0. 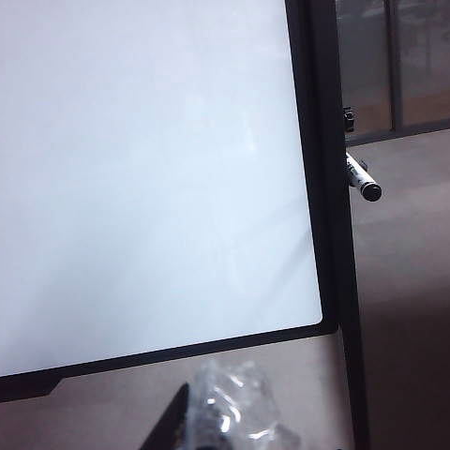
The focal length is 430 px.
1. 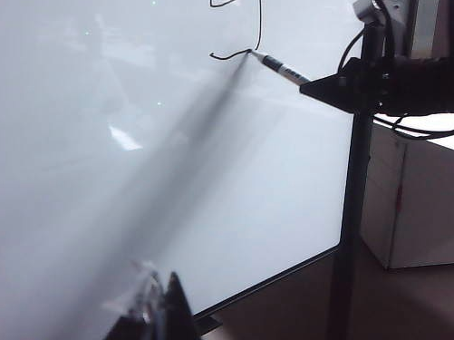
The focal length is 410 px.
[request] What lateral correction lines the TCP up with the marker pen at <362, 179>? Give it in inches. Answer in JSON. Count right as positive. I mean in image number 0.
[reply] {"right_in": 4.7}
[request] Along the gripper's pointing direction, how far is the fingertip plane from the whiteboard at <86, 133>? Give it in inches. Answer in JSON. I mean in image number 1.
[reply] {"answer_in": 12.7}
